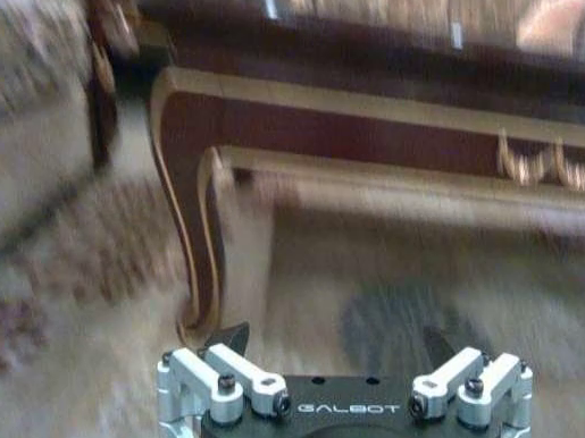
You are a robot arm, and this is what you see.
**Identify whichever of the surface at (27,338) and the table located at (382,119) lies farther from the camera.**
The surface at (27,338) is the more distant one.

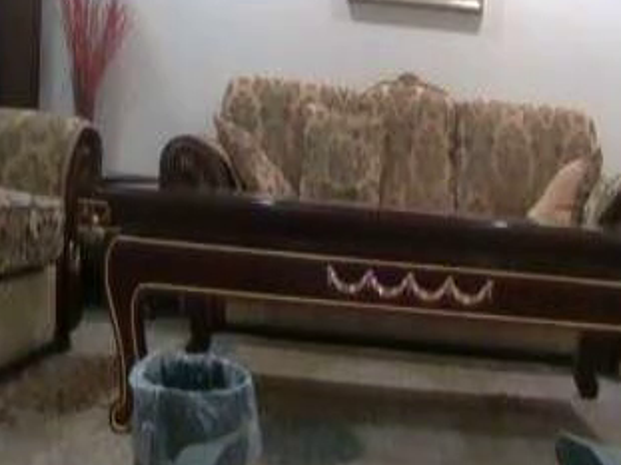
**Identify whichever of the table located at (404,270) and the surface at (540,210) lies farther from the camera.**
The surface at (540,210) is the more distant one.

